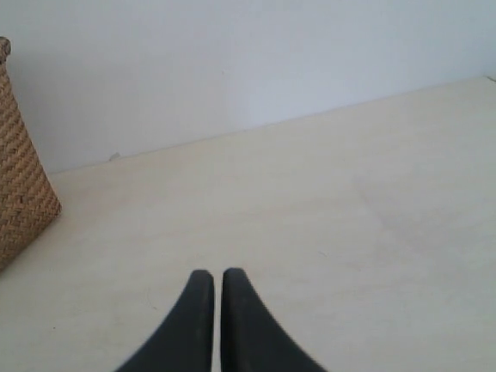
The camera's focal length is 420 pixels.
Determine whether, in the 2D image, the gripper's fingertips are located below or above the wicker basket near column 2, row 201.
below

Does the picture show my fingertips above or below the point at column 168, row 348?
above

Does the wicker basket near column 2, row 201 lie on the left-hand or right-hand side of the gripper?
left

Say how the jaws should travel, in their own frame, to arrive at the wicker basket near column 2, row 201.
left 24.3 cm, down 11.5 cm and forward 35.3 cm

